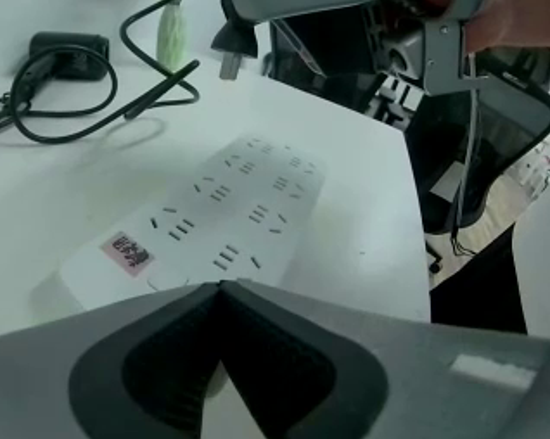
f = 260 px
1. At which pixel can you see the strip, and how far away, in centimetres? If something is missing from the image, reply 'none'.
(232, 199), 18 cm
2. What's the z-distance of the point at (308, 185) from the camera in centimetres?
Looks like 22 cm.
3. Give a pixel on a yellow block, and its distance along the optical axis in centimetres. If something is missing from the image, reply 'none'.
none
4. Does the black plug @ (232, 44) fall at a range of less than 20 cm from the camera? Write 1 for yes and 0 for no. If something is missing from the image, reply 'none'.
1
